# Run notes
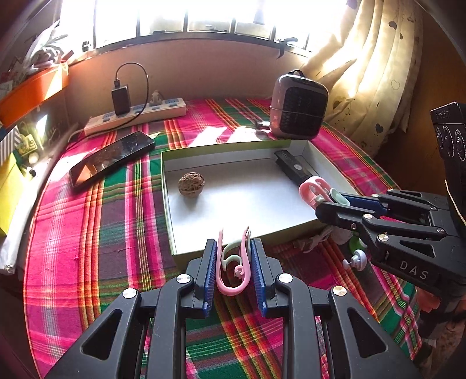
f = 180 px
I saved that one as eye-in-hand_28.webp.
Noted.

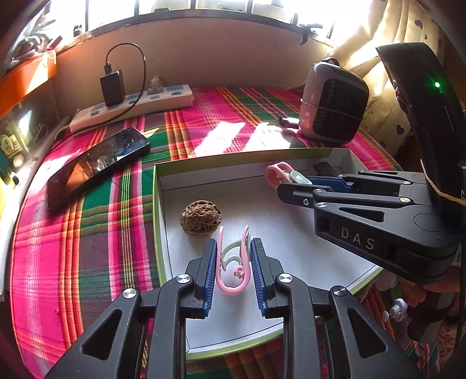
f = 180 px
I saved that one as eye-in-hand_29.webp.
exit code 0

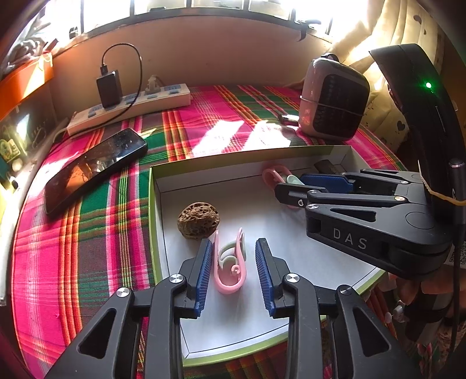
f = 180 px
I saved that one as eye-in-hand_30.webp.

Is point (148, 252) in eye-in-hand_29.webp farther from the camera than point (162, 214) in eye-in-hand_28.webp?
No
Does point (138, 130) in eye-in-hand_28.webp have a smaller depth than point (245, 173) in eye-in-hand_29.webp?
No
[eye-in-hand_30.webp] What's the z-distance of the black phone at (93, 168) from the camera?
~6.5 inches
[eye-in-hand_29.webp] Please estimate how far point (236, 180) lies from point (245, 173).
~0.5 inches
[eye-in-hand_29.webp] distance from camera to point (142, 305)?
~2.4 inches
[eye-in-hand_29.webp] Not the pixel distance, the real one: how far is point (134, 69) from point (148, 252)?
~16.9 inches
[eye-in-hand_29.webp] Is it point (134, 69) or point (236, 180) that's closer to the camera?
Point (236, 180)
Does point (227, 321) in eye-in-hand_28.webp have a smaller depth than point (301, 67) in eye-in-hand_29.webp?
Yes
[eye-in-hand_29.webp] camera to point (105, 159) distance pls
~6.9 inches
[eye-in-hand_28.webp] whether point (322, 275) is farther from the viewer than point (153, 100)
No
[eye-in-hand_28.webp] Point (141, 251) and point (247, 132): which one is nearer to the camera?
Point (141, 251)
